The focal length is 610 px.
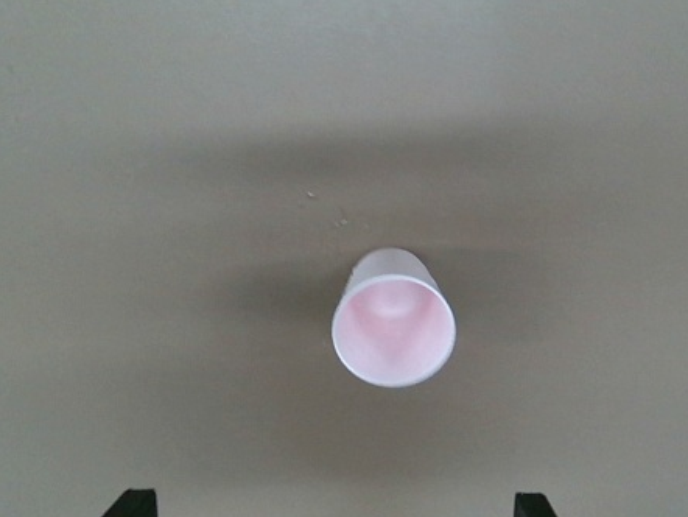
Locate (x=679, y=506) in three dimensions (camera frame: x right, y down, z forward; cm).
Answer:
(30.2, 22.3, 51.6)

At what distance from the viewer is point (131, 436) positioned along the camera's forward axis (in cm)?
50.4

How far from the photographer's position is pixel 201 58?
1.300ft

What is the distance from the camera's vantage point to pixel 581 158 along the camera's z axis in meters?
0.410

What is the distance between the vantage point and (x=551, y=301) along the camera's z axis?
450mm

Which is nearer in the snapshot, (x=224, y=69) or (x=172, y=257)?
(x=224, y=69)

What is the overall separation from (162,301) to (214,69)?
0.174m

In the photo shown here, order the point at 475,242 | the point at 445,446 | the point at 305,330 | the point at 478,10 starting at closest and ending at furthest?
1. the point at 478,10
2. the point at 475,242
3. the point at 305,330
4. the point at 445,446

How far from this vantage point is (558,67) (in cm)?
38.9

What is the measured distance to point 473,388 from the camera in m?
0.479

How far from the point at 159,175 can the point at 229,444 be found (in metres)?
0.230

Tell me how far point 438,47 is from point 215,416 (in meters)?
0.330

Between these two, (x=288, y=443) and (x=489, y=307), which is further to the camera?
(x=288, y=443)

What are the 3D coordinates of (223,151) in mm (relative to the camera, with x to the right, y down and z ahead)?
(-82, -72, 418)

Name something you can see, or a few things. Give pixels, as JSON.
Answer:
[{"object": "cup", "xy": [396, 320]}]

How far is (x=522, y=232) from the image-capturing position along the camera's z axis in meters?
0.431

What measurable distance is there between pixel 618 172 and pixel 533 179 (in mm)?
60

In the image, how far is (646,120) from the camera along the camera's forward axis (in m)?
0.399
